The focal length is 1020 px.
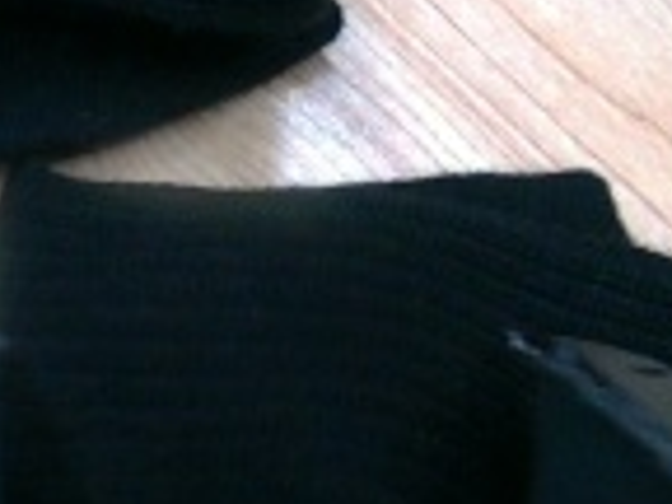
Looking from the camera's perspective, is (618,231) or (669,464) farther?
(618,231)

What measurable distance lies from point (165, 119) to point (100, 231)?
0.029m

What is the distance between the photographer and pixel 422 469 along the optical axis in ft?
0.318

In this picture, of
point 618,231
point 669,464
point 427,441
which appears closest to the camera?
point 669,464

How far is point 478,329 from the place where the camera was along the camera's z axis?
10.3 cm

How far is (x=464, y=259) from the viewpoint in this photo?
0.105m

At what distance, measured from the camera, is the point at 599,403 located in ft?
0.281

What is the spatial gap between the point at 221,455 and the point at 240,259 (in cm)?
2.0

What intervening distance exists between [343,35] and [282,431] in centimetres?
6.7

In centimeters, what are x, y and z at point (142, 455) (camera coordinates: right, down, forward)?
(-1.8, 1.9, 9.3)

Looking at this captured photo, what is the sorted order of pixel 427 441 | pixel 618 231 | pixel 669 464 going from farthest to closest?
pixel 618 231 → pixel 427 441 → pixel 669 464

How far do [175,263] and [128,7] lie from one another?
31 millimetres

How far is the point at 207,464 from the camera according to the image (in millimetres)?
93

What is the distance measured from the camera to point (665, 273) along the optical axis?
4.29 inches

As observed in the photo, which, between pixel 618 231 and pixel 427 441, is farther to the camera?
pixel 618 231

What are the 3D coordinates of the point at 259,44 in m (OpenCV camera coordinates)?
(-0.010, -0.025, 0.128)

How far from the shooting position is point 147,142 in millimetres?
129

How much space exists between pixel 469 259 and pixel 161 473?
37 millimetres

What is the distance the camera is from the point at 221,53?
4.99 inches

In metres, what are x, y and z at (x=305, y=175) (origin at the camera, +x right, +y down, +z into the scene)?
(-0.004, -0.010, 0.132)

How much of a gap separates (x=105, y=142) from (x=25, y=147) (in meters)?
0.012

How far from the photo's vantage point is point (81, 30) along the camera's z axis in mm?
119

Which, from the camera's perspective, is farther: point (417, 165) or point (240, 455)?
point (417, 165)
